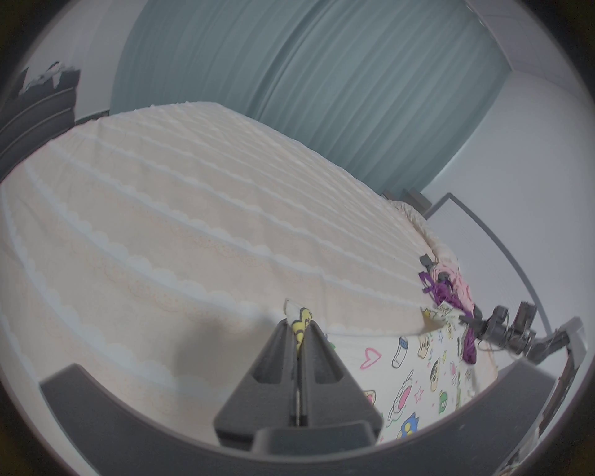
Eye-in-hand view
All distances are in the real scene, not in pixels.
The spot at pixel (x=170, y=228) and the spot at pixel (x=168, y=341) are 11.9 centimetres apart.
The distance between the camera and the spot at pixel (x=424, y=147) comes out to 113.4 centimetres.
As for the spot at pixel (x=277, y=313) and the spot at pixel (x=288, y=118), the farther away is the spot at pixel (x=288, y=118).
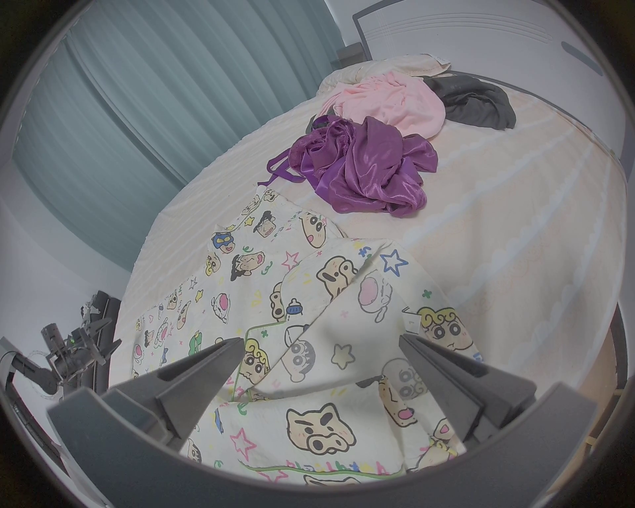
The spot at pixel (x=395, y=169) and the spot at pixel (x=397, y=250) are 9.6 centimetres apart.
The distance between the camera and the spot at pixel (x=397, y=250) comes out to 15.1 centimetres.
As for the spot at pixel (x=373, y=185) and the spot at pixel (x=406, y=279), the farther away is the spot at pixel (x=373, y=185).
